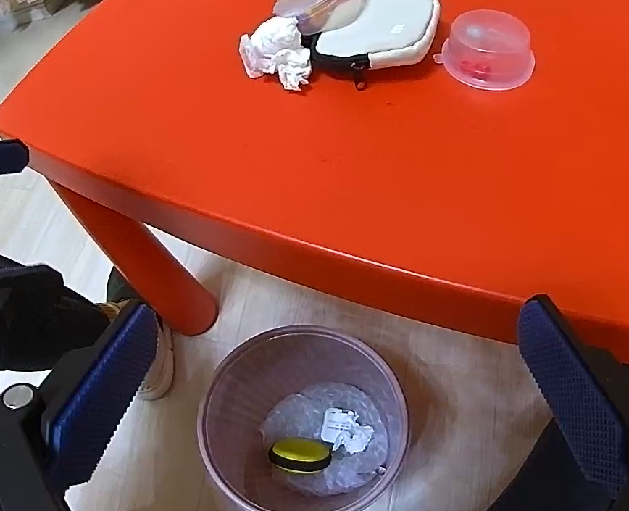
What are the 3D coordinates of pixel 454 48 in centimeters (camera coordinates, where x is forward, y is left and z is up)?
(23.4, -8.4, 12.1)

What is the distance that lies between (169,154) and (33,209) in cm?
92.4

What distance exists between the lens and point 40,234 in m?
0.902

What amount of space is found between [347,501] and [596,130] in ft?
1.567

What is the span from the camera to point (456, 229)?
0.642ft

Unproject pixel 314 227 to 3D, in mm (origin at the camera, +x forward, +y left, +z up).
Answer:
(210, 0, 13)

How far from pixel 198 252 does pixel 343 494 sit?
1.602 feet

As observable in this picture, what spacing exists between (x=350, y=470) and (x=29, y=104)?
1.773 ft

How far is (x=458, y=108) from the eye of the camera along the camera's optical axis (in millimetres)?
231

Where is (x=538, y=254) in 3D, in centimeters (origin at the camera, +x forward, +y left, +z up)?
(18.1, -9.9, -0.2)

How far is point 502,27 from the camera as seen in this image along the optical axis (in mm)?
226

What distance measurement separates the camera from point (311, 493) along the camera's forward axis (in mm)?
512

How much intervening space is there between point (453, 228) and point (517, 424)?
50.7 cm

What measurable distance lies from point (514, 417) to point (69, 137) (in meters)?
0.633

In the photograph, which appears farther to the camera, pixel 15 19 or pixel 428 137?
pixel 15 19

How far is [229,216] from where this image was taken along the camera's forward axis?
8.71 inches

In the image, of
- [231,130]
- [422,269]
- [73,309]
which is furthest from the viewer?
[73,309]

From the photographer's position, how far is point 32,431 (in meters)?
0.068

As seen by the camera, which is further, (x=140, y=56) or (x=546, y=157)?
(x=140, y=56)

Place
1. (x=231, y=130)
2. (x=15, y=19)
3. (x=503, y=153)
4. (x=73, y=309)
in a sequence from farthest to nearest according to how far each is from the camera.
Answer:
1. (x=15, y=19)
2. (x=73, y=309)
3. (x=231, y=130)
4. (x=503, y=153)

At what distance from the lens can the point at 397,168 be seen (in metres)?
0.218

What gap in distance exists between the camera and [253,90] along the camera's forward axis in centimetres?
26.8

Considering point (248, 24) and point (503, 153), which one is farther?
point (248, 24)
